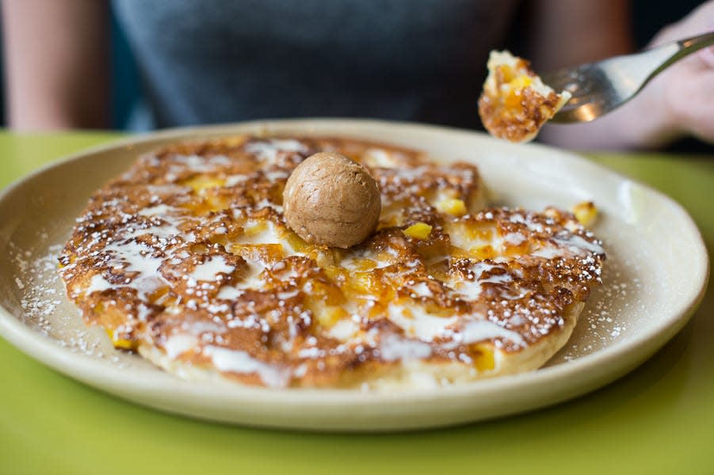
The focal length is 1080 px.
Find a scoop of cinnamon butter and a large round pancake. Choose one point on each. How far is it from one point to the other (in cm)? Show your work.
Scoop of cinnamon butter: at (331, 201), depth ≈ 43.2 cm
Large round pancake: at (349, 295), depth ≈ 41.8 cm
Difference across the image ≈ 3.8 cm
Depth difference = 43.2 − 41.8 = 1.4 cm
Straight-line distance = √(difference across the image² + depth difference²) = √(3.8² + 1.4²) = 4.0 cm
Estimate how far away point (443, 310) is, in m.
0.406
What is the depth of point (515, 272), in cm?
43.6
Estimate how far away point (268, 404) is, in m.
0.350
